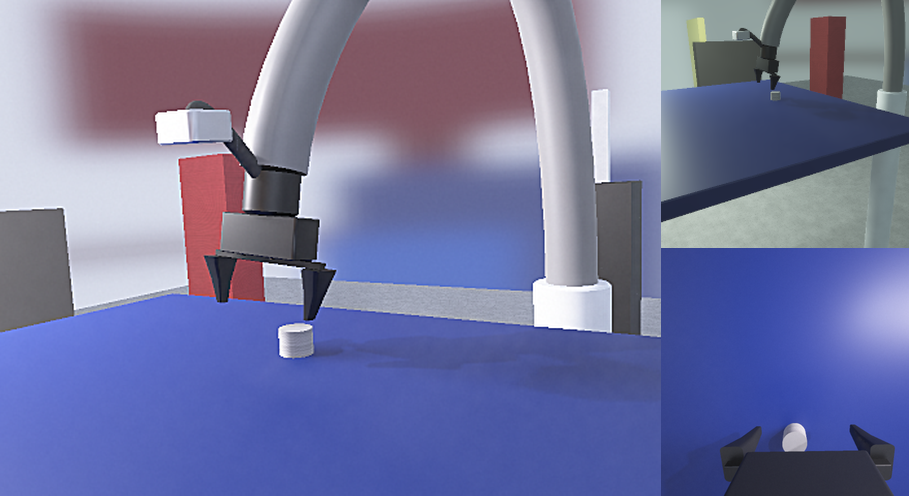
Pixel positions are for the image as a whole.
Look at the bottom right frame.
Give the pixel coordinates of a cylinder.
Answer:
(794, 438)

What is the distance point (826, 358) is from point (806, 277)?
0.366 ft

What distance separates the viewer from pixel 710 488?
207 millimetres

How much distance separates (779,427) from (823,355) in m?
0.12

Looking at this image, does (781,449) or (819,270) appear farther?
(781,449)

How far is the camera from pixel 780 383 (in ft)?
0.62

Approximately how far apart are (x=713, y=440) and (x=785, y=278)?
0.24 meters

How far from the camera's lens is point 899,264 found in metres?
0.17

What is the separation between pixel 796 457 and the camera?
3.48 inches

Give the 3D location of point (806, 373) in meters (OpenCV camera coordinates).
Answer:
(0.032, 0.002, 0.186)

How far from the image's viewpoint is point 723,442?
200 mm

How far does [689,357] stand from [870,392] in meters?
0.26

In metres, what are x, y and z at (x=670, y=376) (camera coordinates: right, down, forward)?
(-0.150, 0.005, 0.197)

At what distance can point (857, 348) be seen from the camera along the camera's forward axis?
17.8cm

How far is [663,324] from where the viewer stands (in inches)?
7.58

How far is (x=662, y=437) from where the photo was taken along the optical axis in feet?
0.67
